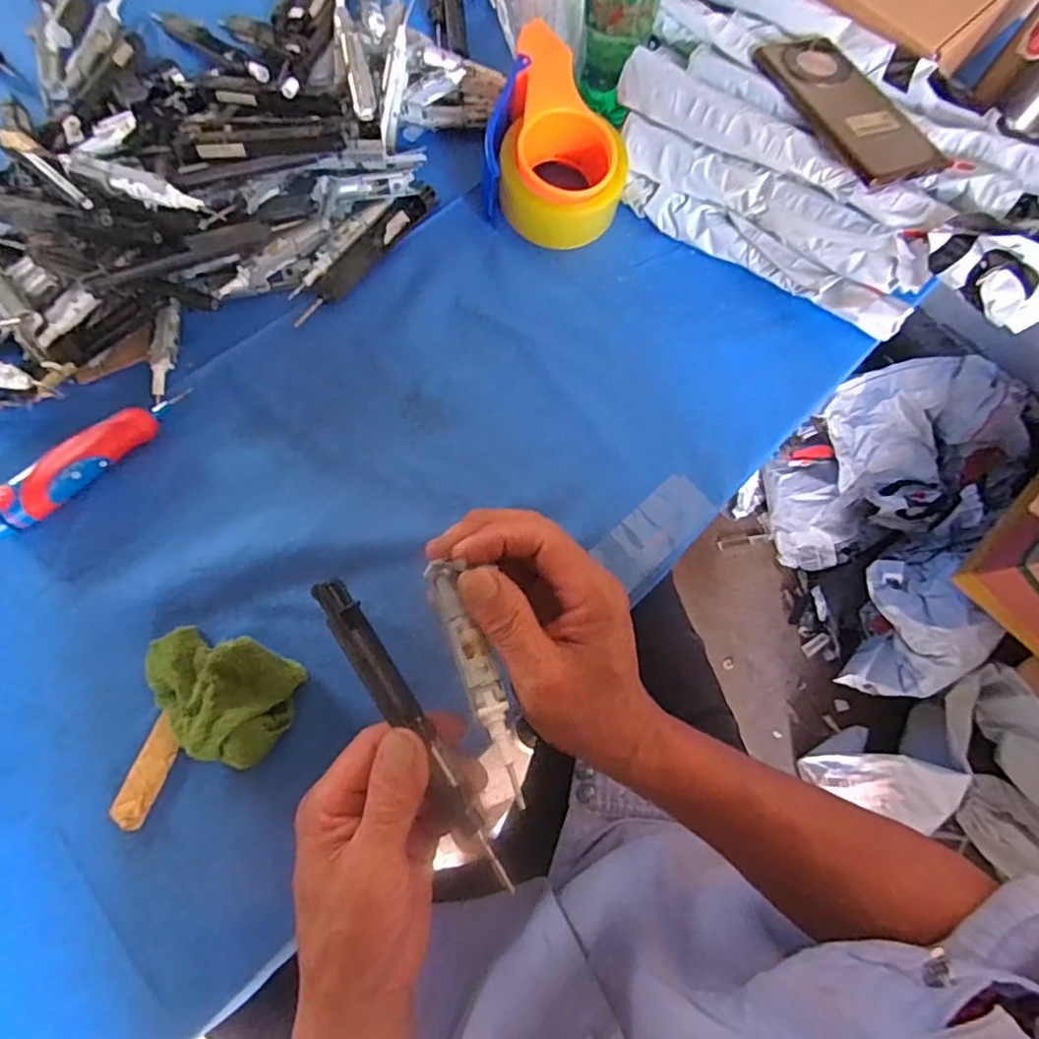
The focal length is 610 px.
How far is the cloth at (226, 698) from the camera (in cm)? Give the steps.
Edges: (144, 676), (308, 676)
True span across the view ≈ 10.5 cm
Span in the image = 308 - 144 = 164 px
Depth = focal length * true span / span in the image = 610 * 10.5 / 164 = 39.1 cm
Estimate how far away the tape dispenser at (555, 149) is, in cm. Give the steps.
Edges: (567, 45), (535, 245)
True span across the view ≈ 16.9 cm
Span in the image = sqrt((567 - 535)^2 + (245 - 45)^2) = 203 px
Depth = focal length * true span / span in the image = 610 * 16.9 / 203 = 50.8 cm
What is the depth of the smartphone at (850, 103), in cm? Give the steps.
Edges: (773, 42), (911, 180)
True span across the view ≈ 15.3 cm
Span in the image = sqrt((911 - 773)^2 + (180 - 42)^2) = 195 px
Depth = focal length * true span / span in the image = 610 * 15.3 / 195 = 47.9 cm
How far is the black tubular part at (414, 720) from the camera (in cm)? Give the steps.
Edges: (327, 580), (511, 890)
True span across the view ≈ 17.6 cm
Span in the image = sqrt((511 - 327)^2 + (890 - 580)^2) = 360 px
Depth = focal length * true span / span in the image = 610 * 17.6 / 360 = 29.8 cm
